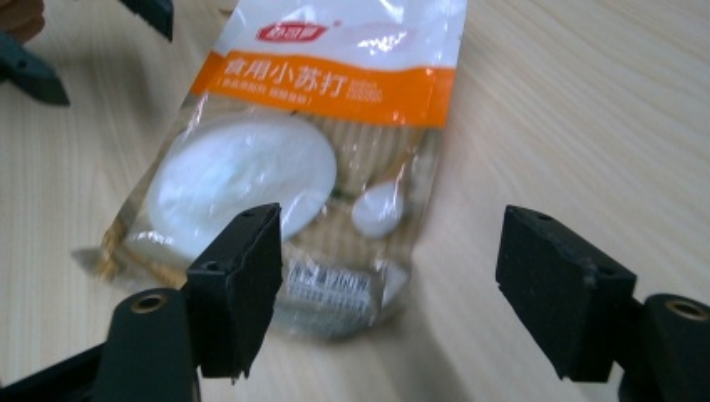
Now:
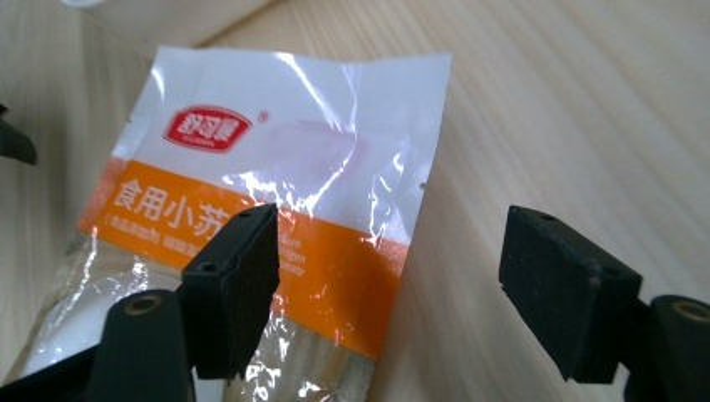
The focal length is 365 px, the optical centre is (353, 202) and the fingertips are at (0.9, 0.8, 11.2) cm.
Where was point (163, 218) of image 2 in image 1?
[268, 78]
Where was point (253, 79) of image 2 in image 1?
[325, 5]
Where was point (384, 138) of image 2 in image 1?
[429, 21]
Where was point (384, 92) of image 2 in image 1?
[425, 1]
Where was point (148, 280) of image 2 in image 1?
[256, 118]
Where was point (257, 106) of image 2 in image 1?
[331, 18]
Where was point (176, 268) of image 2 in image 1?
[283, 109]
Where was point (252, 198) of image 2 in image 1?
[338, 61]
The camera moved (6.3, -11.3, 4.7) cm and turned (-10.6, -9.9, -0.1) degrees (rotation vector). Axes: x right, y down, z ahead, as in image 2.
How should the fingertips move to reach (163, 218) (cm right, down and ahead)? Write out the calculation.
In image 1: (268, 78)
Lens distortion: small
Corrected for the turn = (268, 78) rotated by (10.6, 9.9, 0.1) degrees = (329, 1)
Parallax in y = 1 - 218 = -217 px
Pixels from centre = 1 - 202 = -201 px
Depth = (focal length · move down - pixels from centre · move ahead) / parallax = (365 · (-11.3) - (-201) · 4.7) / (-217) = (-4124.5 - (-944.7)) / (-217) = -3179.8 / (-217) = 14.7 cm
Right of the camera = (x - centre x) · depth / focal length = (163 - 353) · 14.7 / 365 = -7.7 cm
Down from the camera = (y - centre y) · depth / focal length = (218 - 202) · 14.7 / 365 = 0.6 cm
Offset = (right, down, depth) - fingertips = (-7.7, 0.6, 14.7) - (0.9, 0.8, 11.2) = (-8.6, -0.2, 3.5) cm
Would the fingertips close on that exact spot? no
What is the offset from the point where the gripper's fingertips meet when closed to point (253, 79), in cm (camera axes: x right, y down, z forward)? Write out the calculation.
In image 1: (325, 5)
Lens distortion: small
Corrected for the turn = (325, 5) rotated by (10.6, 9.9, 0.1) degrees = (389, -94)
Parallax in y = -94 - 79 = -173 px
Pixels from centre = -94 - 202 = -296 px
Depth = (focal length · move down - pixels from centre · move ahead) / parallax = (365 · (-11.3) - (-296) · 4.7) / (-173) = (-4124.5 - (-1391.2)) / (-173) = -2733.3 / (-173) = 15.8 cm
Right of the camera = (x - centre x) · depth / focal length = (253 - 353) · 15.8 / 365 = -4.3 cm
Down from the camera = (y - centre y) · depth / focal length = (79 - 202) · 15.8 / 365 = -5.3 cm
Offset = (right, down, depth) - fingertips = (-4.3, -5.3, 15.8) - (0.9, 0.8, 11.2) = (-5.2, -6.1, 4.6) cm
Would the fingertips close on that exact spot? no
